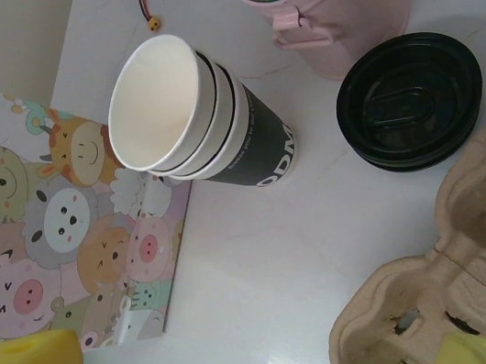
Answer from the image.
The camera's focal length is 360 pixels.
(1) In the camera view, is neither 'the gripper is left of the loose black lid' nor 'the loose black lid is right of the gripper' false?
Solution: yes
(2) If the camera panned right, would the loose black lid's distance from the centre of the view grow?
Solution: no
